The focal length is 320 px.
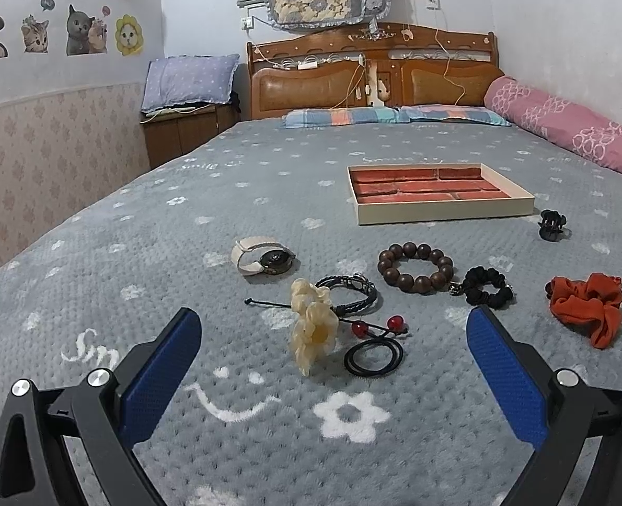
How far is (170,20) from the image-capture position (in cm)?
186.9

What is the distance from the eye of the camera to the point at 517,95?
55.16 inches

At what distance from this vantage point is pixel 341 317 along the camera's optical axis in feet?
1.068

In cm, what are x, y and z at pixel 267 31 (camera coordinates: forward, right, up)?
(188.1, -33.3, 154.9)

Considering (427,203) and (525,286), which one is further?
(427,203)

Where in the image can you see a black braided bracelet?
(350, 292)

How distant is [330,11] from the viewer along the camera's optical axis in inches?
67.14

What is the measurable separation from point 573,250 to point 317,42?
210.2cm

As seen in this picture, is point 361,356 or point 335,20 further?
point 335,20

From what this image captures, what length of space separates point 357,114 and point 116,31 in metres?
1.659

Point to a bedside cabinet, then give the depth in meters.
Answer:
(186, 127), 1.876 meters

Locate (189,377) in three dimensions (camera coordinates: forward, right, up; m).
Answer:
(0.263, -0.110, -0.114)

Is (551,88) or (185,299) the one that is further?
(551,88)

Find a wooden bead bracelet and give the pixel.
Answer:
(415, 267)

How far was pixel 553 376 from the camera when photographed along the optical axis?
0.208ft

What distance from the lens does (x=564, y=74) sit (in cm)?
105.2

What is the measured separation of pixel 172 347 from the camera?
9.3 centimetres

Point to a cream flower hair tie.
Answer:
[313, 329]

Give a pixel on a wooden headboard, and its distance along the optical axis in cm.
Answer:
(374,79), 184.7 cm

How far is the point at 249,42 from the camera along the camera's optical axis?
1.900 meters

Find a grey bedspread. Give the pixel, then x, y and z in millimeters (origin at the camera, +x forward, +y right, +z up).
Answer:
(279, 462), at (192, -24, -148)

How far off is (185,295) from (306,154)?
76.9cm

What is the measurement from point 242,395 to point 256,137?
4.351 feet
